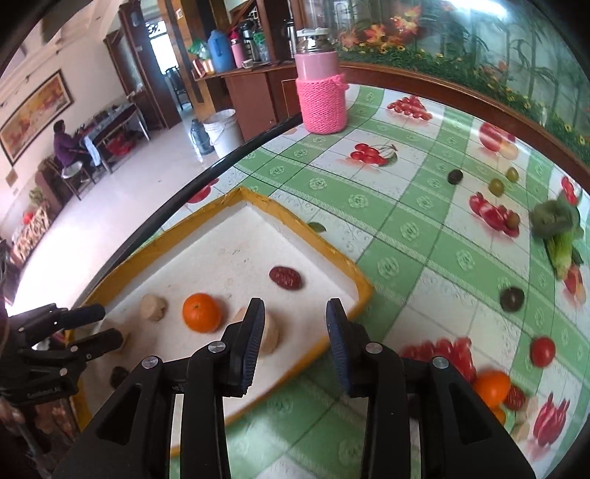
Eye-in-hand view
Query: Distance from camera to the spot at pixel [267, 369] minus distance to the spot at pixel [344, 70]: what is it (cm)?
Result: -73.8
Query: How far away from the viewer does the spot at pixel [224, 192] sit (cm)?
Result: 29.6
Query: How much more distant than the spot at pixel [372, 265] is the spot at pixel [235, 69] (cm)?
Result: 95.8
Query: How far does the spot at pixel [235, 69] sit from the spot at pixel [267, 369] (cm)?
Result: 167.4
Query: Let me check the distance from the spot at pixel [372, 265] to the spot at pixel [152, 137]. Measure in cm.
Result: 394.3
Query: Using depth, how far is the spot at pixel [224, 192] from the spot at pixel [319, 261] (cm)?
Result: 17.9
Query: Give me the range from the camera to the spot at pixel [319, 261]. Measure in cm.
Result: 19.0
